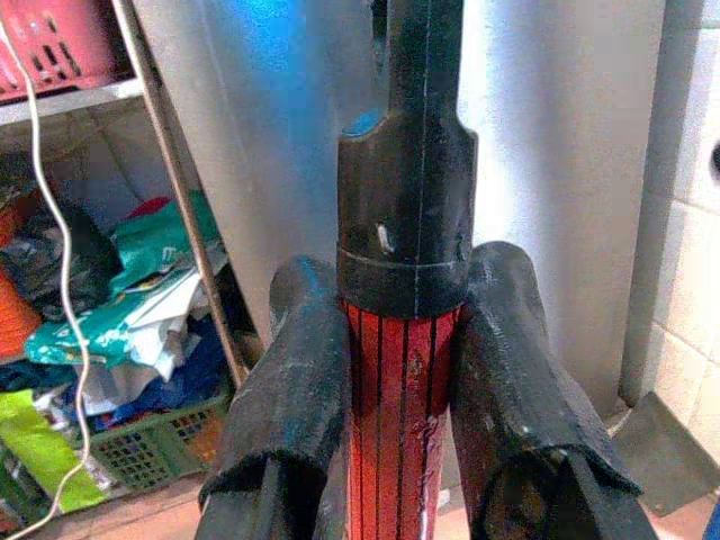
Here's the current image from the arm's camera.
Compute the depth of the spot at pixel (x=584, y=241) in camera coordinates.

65 cm.

Would the spot at pixel (x=330, y=70) be more than 100 cm from the camera in this shot?

No.

What's the distance from my viewpoint to the spot at pixel (x=56, y=316)?

77 cm.

